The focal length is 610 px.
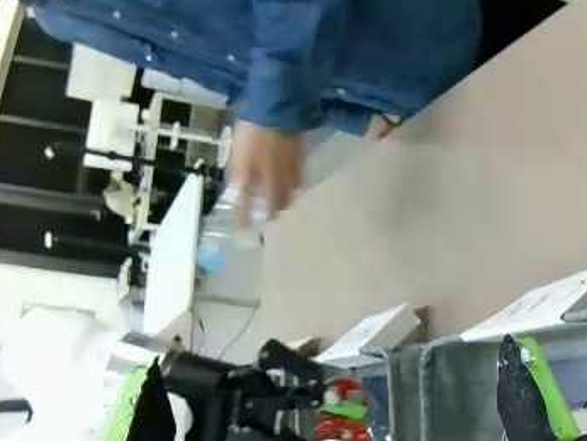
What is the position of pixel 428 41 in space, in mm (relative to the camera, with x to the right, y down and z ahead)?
(191, -255, 843)

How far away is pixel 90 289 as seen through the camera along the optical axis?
19.933 feet

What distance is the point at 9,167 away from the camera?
5.758 metres

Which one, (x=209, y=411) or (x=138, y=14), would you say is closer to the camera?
(x=209, y=411)

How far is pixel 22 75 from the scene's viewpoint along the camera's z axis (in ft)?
18.650

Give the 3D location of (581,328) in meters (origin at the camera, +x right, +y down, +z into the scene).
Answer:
(0.238, 0.090, 0.472)

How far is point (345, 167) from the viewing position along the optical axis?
1.078 metres

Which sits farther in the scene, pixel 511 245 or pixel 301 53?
pixel 301 53

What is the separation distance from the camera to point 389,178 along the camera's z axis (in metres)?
0.920

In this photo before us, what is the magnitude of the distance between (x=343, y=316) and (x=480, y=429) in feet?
1.438

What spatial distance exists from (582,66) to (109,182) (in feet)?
18.318

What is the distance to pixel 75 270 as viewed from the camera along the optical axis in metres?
6.071

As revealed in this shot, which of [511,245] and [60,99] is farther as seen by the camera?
[60,99]

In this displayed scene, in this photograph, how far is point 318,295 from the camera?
111.2 cm

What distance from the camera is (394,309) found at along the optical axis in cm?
78.4

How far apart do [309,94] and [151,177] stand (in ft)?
16.619

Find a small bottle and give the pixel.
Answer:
(224, 217)

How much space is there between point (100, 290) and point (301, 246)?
529.4cm
